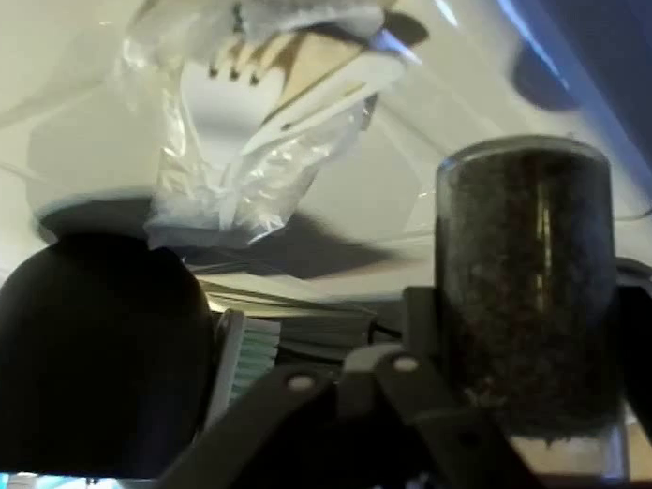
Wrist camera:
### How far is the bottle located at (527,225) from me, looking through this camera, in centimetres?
14.5 cm from the camera.

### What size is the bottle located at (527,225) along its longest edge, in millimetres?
I'd put the bottle located at (527,225) at 63 mm.

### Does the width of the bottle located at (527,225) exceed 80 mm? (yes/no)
no

